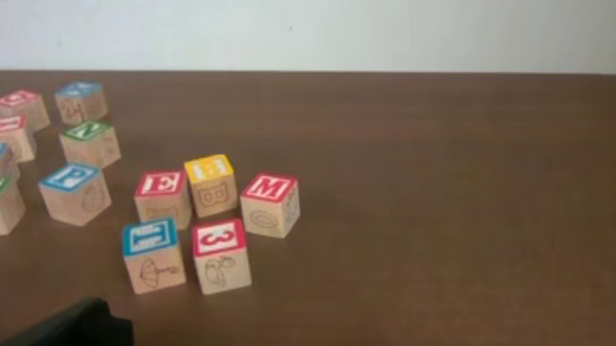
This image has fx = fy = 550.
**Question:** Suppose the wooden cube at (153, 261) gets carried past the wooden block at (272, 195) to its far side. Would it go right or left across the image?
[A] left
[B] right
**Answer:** B

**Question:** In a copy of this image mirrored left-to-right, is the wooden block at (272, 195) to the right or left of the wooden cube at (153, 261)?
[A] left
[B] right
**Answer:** A

